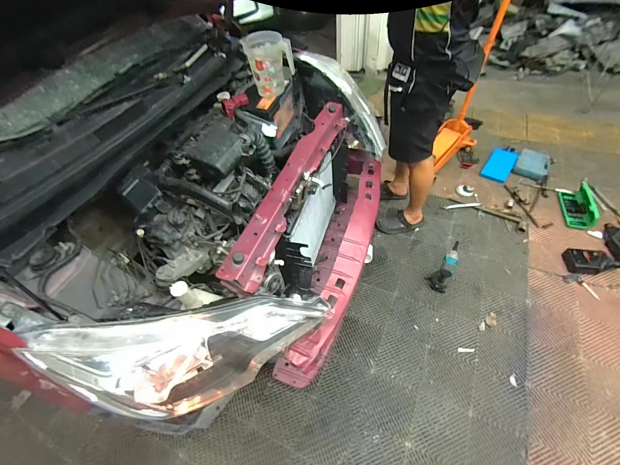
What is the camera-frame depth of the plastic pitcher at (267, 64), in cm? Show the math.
Opposite edges: (258, 31), (281, 94)
Physical size across the view ≈ 26.9 cm
Size in pixels = √((281 - 258)² + (94 - 31)²) = 67 px
Focal length ≈ 290 px
Distance from the camera = focal length · physical size / size in pixels = 290 · 26.9 / 67 = 116.4 cm
